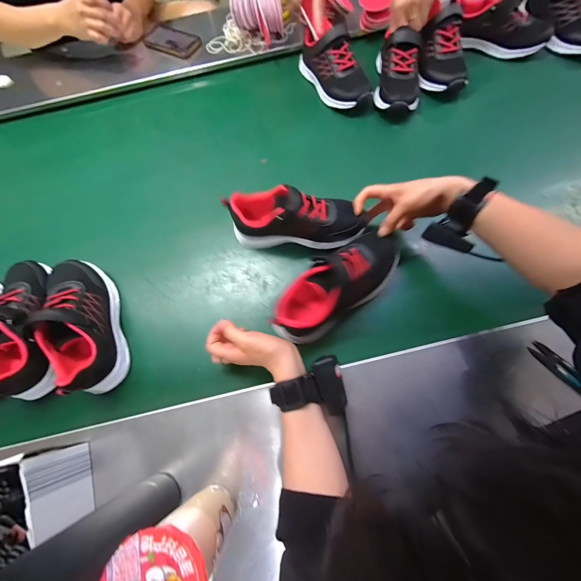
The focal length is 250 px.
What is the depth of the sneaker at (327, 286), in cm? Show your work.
Edge pixels: (273, 329), (396, 236)
Actual size across the view ≈ 23.3 cm
Size in pixels = √((396 − 273)² + (329 − 236)²) = 154 px
Depth = focal length × actual size ÷ size in pixels = 250 × 23.3 ÷ 154 = 37.8 cm
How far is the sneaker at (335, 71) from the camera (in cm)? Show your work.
Edge pixels: (306, 27), (342, 110)
Actual size across the view ≈ 20.2 cm
Size in pixels = √((342 − 306)² + (110 − 27)²) = 90 px
Depth = focal length × actual size ÷ size in pixels = 250 × 20.2 ÷ 90 = 56.1 cm
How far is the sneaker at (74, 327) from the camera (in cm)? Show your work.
Edge pixels: (76, 259), (76, 391)
Actual size across the view ≈ 21.1 cm
Size in pixels = 391 − 259 = 132 px
Depth = focal length × actual size ÷ size in pixels = 250 × 21.1 ÷ 132 = 40.0 cm
